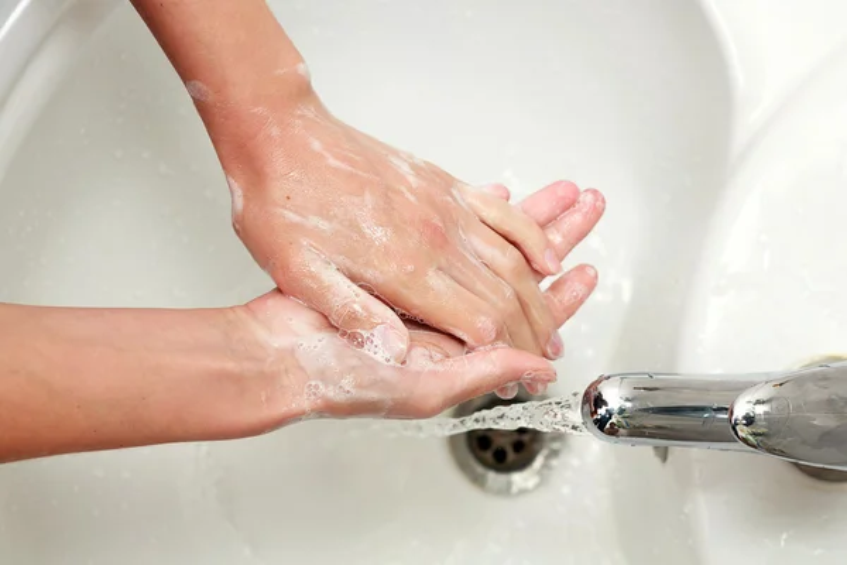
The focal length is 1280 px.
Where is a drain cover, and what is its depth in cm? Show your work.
Pixel: (503, 451)
Endpoints: (455, 435), (548, 468)
Size in the image = √((548 − 455)² + (468 − 435)²) = 99 px
Physical size ≈ 6.0 cm
Depth = focal length × physical size ÷ size in the image = 1280 × 6.0 ÷ 99 = 77.6 cm
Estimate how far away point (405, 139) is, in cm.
78.2
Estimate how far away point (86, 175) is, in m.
0.696
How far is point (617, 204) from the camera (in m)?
0.765
